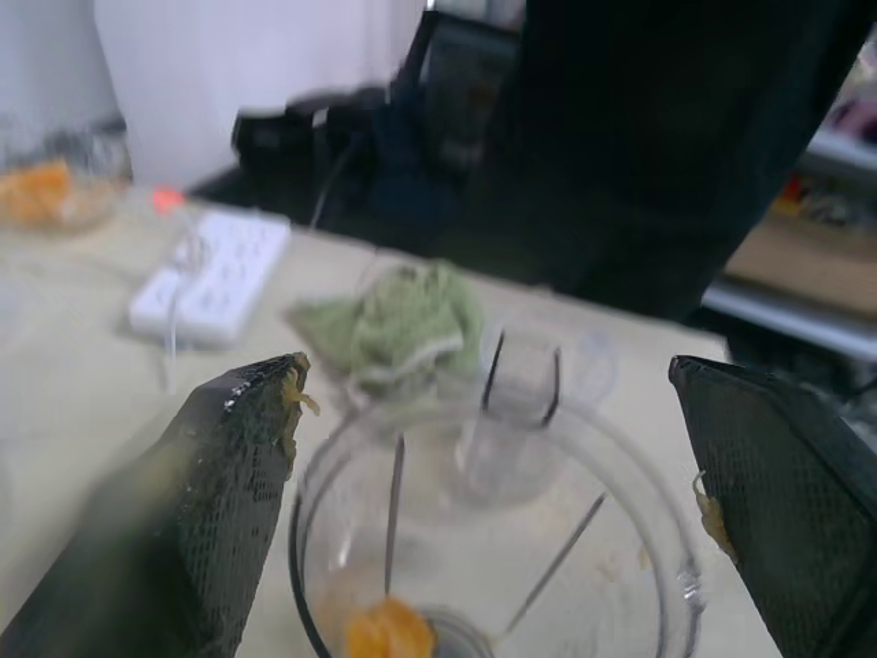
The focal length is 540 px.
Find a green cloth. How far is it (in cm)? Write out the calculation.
Location: (415, 322)
Endpoints: (309, 342), (480, 312)
Apparent span = √((480 - 309)² + (342 - 312)²) = 174 px
True span ≈ 15.0 cm
Distance = focal length × true span / apparent span = 540 × 15.0 / 174 = 46.6 cm
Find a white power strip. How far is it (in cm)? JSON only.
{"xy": [217, 295], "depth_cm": 46.8}
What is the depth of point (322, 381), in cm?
44.4
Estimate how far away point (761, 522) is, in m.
0.07
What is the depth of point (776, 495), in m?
0.07
